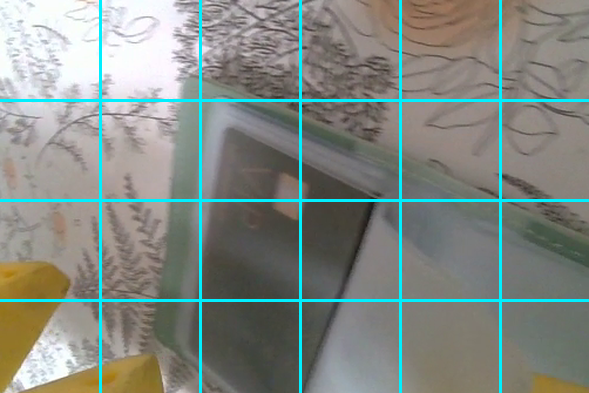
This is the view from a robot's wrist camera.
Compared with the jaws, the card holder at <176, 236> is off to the left.
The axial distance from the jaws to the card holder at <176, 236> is seven centimetres.
